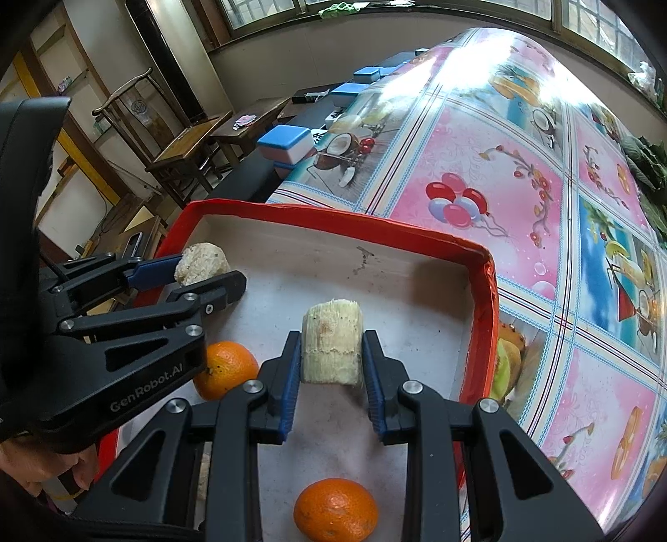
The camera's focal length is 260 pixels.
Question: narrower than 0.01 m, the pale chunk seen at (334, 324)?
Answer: no

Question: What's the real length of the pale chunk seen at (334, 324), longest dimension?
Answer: It comes to about 0.036 m.

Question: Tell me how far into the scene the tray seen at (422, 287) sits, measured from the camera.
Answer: Roughly 0.138 m.

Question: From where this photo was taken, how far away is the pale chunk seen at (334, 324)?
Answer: Roughly 0.106 m from the viewpoint.

